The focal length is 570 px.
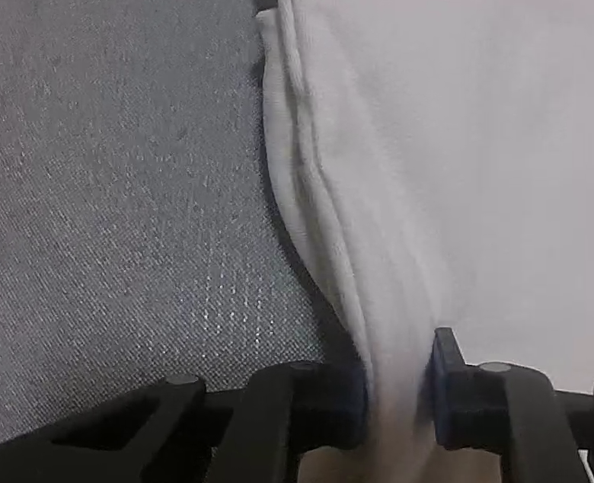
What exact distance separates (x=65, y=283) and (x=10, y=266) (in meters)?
0.022

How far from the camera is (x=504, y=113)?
180 millimetres

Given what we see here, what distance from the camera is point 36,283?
172 millimetres

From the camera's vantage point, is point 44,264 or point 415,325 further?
point 44,264

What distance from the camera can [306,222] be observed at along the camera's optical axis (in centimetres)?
17.0

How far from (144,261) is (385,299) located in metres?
0.079

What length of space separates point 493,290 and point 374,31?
92mm

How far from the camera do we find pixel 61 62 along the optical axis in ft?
0.629

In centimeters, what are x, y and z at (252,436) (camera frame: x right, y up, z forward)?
(-0.7, -2.9, 8.0)

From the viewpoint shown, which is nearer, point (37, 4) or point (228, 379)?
point (228, 379)

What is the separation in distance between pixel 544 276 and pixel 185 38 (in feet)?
0.502

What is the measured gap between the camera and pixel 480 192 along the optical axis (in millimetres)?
174

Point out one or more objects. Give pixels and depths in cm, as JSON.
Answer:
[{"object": "bedsheet", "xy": [36, 152], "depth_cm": 18.2}, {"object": "folded white cotton garment", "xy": [570, 167], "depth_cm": 18.1}]

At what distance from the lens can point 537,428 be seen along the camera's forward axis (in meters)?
0.076

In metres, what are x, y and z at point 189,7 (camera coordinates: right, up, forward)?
(-0.044, 0.087, 0.202)

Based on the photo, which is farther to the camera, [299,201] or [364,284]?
[299,201]

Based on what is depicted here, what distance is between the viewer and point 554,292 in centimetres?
17.3

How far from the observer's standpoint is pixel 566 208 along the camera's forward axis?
0.178 m
